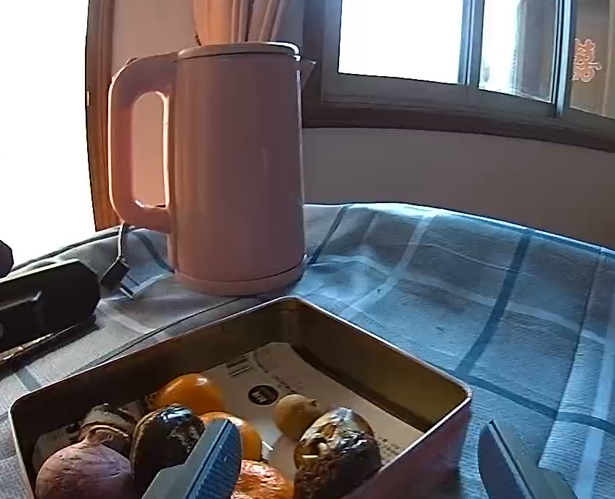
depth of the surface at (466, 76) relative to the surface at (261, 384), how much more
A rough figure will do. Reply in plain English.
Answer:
Around 43 in deeper.
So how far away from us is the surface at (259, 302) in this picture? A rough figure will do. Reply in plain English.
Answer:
Around 15 in.
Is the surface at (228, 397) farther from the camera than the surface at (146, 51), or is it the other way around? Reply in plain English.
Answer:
Probably the surface at (146, 51).
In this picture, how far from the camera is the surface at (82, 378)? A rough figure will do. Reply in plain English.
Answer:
It's roughly 8 in from the lens.
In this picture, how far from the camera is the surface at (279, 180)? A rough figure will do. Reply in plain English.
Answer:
That's 16 in.
